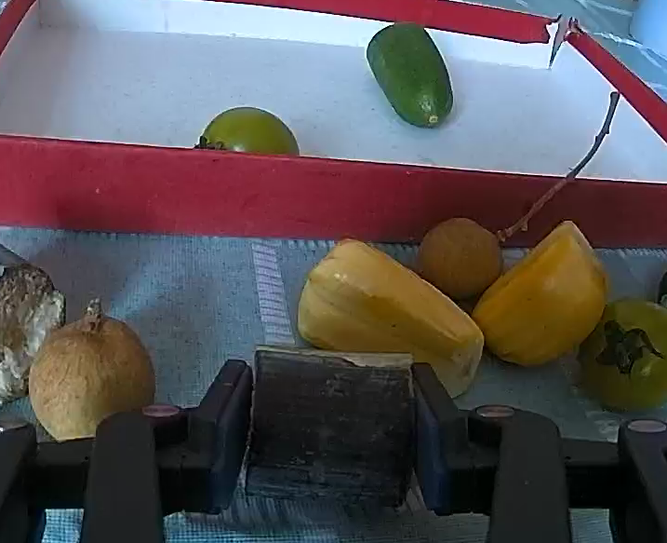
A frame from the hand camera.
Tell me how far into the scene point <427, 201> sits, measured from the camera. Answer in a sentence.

From the viewpoint of this photo, point <427, 201> is 22.5 cm away.

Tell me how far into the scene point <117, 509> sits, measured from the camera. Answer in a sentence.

From the viewpoint of this photo, point <117, 509> is 7.5 cm away.

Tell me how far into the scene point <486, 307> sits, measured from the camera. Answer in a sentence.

From the viewpoint of this photo, point <486, 307> is 19.7 cm away.

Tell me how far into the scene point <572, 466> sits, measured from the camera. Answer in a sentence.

From the viewpoint of this photo, point <572, 466> is 9.5 cm away.

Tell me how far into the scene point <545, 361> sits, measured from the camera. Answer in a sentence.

From the viewpoint of this photo, point <545, 361> is 20.5 cm away.

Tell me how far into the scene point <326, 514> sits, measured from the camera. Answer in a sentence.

From the viewpoint of this photo, point <326, 514> is 15.0 cm away.

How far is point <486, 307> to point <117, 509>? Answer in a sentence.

In the real scene, point <486, 307> and point <117, 509> are separated by 14.1 cm, point to point.

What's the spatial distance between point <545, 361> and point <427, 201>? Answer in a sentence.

The real-world distance between point <545, 361> and point <427, 201> is approximately 6.4 cm.

